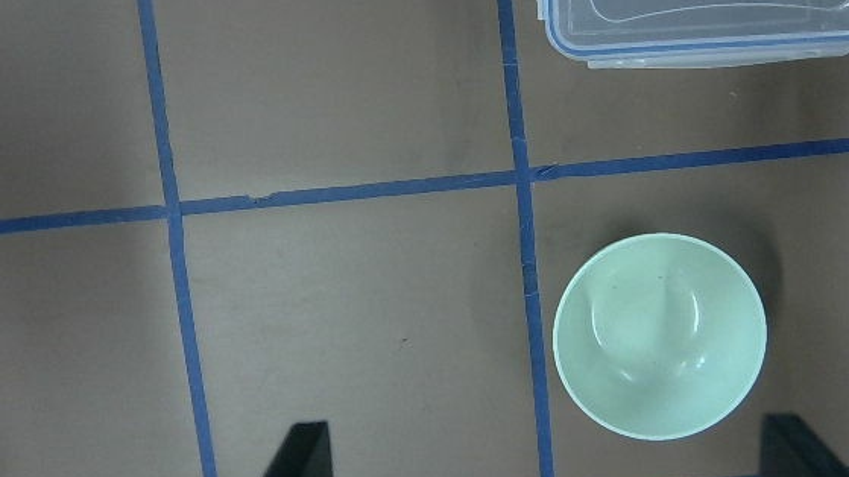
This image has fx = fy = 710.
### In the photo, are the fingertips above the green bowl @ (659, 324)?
no

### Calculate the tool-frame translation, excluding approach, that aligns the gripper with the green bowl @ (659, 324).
10.7 centimeters to the right; 8.2 centimeters down

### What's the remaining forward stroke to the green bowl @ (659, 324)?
33.2 centimeters

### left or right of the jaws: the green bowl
right

